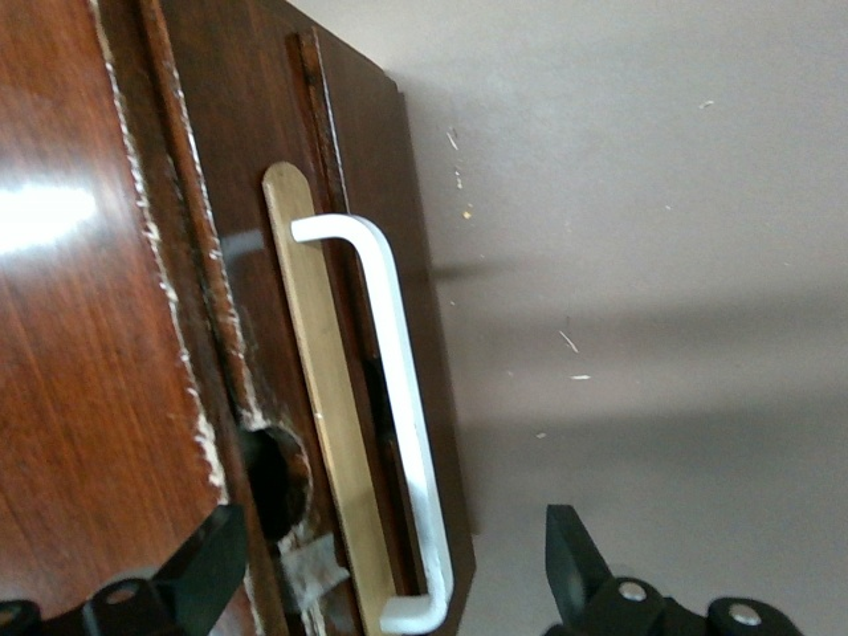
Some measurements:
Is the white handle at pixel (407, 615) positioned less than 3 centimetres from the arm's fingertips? no
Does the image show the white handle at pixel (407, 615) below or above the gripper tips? below
